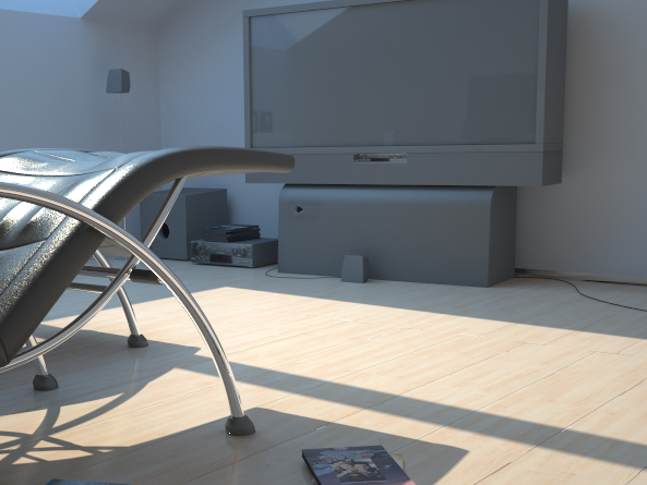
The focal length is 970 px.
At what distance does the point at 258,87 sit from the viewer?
17.8 feet

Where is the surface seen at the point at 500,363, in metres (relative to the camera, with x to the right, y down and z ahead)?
(0.57, 0.39, 3.18)

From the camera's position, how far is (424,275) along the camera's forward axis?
4.97m

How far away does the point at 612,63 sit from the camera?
4868 mm

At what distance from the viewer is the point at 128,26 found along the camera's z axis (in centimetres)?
631

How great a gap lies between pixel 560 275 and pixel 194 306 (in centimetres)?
325

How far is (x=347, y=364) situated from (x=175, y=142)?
12.2ft

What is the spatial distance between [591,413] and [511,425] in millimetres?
258

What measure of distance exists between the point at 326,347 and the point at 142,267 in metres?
2.50

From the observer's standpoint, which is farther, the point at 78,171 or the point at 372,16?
the point at 372,16

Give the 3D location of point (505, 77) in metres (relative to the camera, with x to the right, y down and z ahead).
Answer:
(0.86, -0.78, 4.74)

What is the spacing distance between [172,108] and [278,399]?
4.13m

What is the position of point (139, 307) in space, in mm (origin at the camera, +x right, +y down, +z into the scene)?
(-823, 291, 4264)

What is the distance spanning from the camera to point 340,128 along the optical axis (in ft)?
17.1

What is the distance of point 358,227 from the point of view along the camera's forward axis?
5.14m

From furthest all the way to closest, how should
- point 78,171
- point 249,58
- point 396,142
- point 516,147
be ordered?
point 249,58 > point 396,142 > point 516,147 > point 78,171

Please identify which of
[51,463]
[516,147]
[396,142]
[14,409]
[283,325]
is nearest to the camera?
[51,463]

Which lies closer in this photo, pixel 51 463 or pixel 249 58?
pixel 51 463

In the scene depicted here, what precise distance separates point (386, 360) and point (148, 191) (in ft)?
4.38

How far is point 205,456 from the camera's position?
2.22 meters

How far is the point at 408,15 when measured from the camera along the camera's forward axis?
16.3 feet

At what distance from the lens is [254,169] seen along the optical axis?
251cm

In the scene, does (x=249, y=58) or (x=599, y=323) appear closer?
(x=599, y=323)
